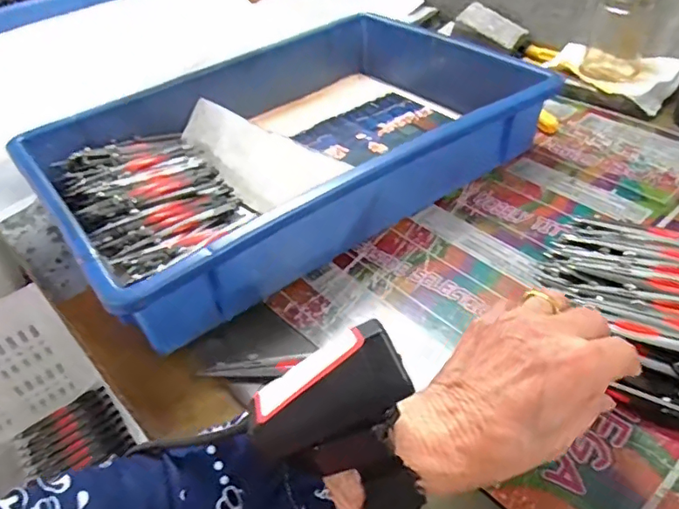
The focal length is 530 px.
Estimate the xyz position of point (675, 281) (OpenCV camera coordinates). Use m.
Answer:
(0.217, 0.018, 0.348)

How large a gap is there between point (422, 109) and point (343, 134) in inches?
3.83

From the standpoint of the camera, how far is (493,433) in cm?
23.3

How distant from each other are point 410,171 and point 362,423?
0.858 feet

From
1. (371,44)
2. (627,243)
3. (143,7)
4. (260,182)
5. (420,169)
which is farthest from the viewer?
(143,7)

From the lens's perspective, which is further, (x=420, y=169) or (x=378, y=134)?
(x=378, y=134)

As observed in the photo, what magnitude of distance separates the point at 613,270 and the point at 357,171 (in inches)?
7.54

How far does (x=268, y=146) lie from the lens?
0.498 meters

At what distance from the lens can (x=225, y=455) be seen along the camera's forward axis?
23.0 centimetres

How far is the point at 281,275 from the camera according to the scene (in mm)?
401

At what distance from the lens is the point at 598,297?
0.353 metres

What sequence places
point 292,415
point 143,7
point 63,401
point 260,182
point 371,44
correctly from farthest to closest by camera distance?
1. point 143,7
2. point 63,401
3. point 371,44
4. point 260,182
5. point 292,415

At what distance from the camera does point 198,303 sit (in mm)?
357

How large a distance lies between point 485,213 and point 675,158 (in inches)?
7.71

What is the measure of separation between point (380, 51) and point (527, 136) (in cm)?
23.1

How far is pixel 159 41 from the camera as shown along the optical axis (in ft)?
2.951

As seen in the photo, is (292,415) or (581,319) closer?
(292,415)

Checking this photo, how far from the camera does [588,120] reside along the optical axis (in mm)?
566

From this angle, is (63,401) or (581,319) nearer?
(581,319)

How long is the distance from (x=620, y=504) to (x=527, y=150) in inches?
13.60

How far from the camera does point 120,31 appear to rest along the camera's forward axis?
2.806ft

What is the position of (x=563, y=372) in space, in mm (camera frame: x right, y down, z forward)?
(100, 53, 238)

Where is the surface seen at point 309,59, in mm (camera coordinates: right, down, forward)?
(-36, -228, 634)
